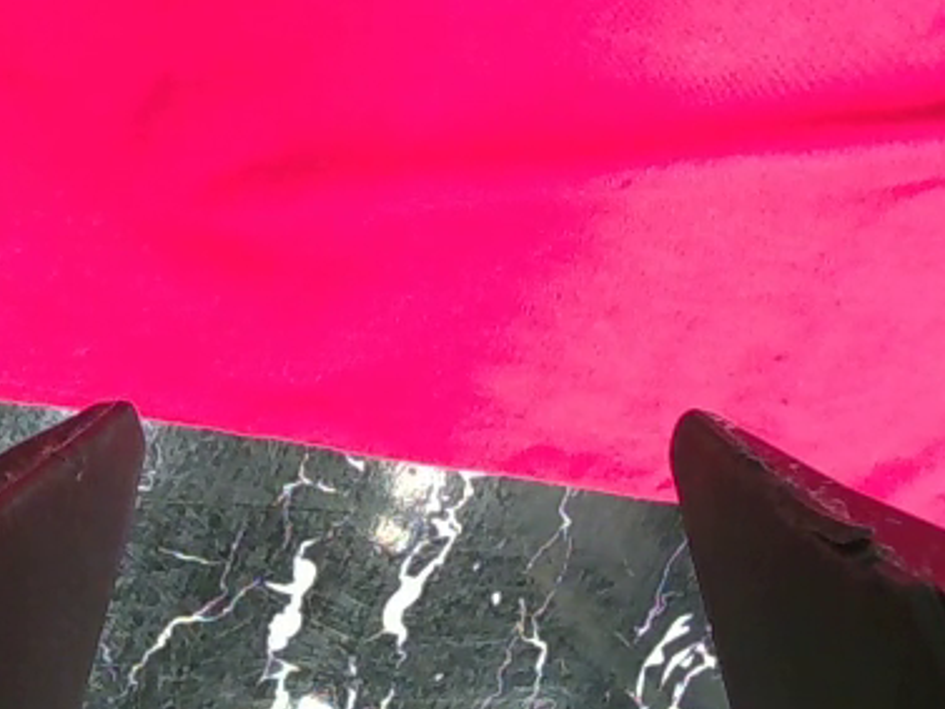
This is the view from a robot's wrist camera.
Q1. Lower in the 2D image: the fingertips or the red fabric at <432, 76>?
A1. The fingertips.

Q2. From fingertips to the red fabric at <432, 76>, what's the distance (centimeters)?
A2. ~10.2 centimetres.

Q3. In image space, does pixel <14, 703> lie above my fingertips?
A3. No.

